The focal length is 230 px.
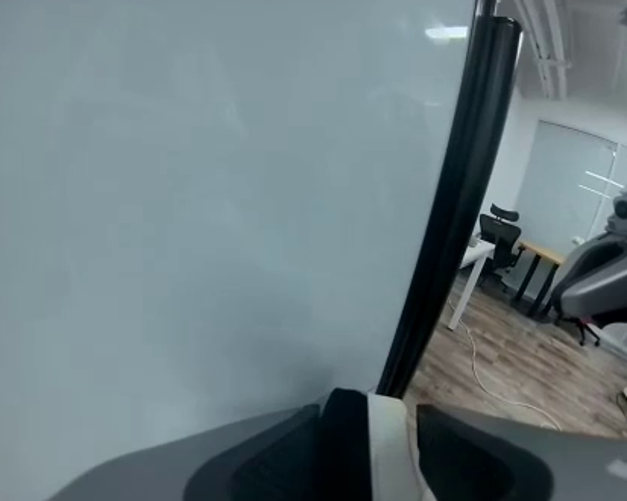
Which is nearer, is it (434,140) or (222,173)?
(222,173)

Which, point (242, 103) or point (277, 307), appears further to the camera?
point (277, 307)

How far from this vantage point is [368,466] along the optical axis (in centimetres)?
6.3

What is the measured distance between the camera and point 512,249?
2352 millimetres

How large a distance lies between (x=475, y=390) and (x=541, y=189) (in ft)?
9.78

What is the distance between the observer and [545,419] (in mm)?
727

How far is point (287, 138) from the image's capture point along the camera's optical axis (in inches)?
2.36

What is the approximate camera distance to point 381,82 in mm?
68

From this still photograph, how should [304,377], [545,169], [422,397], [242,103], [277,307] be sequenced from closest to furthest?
[242,103] < [277,307] < [304,377] < [422,397] < [545,169]

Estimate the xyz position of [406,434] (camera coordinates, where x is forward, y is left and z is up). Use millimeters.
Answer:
(71, -36, -77)

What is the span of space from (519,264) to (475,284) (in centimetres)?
75.4

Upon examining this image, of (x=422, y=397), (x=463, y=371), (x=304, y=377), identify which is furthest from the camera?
(x=463, y=371)

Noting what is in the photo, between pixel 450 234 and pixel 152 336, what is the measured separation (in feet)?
0.49

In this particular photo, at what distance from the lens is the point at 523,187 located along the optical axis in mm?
2452

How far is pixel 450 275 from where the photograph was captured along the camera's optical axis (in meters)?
0.13

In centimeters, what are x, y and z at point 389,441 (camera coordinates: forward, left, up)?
(7.0, -2.8, -7.8)

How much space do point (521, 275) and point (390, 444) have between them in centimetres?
357.7

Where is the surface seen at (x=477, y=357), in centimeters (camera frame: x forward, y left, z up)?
(129.5, -120.8, -77.4)

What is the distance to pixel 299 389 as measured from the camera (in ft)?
0.33

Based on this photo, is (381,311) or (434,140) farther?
(381,311)

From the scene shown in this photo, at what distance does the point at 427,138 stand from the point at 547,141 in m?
3.92

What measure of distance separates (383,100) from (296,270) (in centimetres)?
6.5

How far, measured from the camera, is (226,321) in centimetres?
6.6
